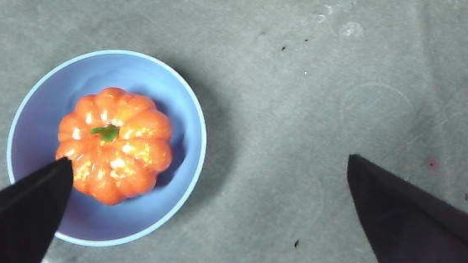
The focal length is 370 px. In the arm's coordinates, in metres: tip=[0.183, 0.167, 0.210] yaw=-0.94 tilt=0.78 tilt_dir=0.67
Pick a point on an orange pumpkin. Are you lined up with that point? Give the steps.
Orange pumpkin: pixel (115, 136)
Going straight down, the gripper lands at: (216, 210)
Error right in the picture ≈ -0.069 m
Error up in the picture ≈ 0.043 m
Picture right, in the arm's axes = (cos(yaw), sin(yaw)) = (cos(-0.94), sin(-0.94)) = (0.590, -0.808)
Picture up, in the arm's axes = (-sin(yaw), cos(yaw)) = (0.808, 0.590)
Move = error right × picture right + error up × picture up = -0.069 × (0.590, -0.808) + 0.043 × (0.808, 0.590) = (-0.006, 0.081) m
Goal = tip + move = (0.183, 0.167) + (-0.006, 0.081) = (0.177, 0.248) m
Length of the move = √((-0.006)² + 0.081²) = 0.081 m
Lined up (within 0.02 m)? 0.081 ≥ 0.02, so no
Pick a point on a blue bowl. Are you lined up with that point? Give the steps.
Blue bowl: pixel (91, 223)
Going straight down, the gripper lands at: (216, 210)
Error right in the picture ≈ -0.087 m
Error up in the picture ≈ -0.012 m
Picture right, in the arm's axes = (cos(yaw), sin(yaw)) = (cos(-0.94), sin(-0.94)) = (0.590, -0.808)
Picture up, in the arm's axes = (-sin(yaw), cos(yaw)) = (0.808, 0.590)
Move = error right × picture right + error up × picture up = -0.087 × (0.590, -0.808) + (-0.012) × (0.808, 0.590) = (-0.061, 0.063) m
Goal = tip + move = (0.183, 0.167) + (-0.061, 0.063) = (0.122, 0.230) m
Length of the move = √((-0.061)² + 0.063²) = 0.088 m
Lined up (within 0.02 m)? 0.088 ≥ 0.02, so no
